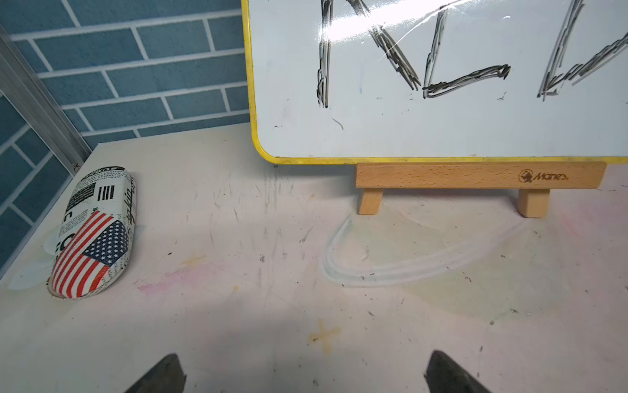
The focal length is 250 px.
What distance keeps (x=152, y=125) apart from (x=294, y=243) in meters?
0.33

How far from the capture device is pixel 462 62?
0.21m

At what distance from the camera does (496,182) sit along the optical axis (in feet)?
0.69

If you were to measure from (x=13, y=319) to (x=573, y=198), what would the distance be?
1.705 feet

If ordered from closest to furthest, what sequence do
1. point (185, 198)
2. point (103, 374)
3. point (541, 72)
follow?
point (103, 374) < point (541, 72) < point (185, 198)

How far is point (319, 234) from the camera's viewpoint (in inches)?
9.36

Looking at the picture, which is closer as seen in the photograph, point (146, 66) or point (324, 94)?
point (324, 94)

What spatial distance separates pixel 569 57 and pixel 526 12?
0.05 meters

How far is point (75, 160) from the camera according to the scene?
374 mm

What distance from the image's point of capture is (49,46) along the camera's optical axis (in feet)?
1.03

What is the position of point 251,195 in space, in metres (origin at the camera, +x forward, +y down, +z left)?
(0.280, 0.000, 0.072)

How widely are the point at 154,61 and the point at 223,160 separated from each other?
0.543 feet

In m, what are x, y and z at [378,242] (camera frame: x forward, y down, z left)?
(0.229, 0.040, -0.058)

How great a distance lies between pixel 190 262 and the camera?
0.22 meters

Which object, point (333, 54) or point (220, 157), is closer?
point (333, 54)

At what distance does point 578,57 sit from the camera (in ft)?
0.66

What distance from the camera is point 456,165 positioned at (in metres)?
0.21

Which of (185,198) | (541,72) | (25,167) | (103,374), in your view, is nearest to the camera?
(103,374)

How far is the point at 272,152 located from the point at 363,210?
0.333 ft

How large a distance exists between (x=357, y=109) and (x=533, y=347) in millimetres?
204

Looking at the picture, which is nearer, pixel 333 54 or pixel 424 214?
pixel 333 54

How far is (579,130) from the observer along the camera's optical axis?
21.2 centimetres

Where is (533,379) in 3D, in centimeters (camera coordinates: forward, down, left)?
(15.6, 10.7, -13.8)
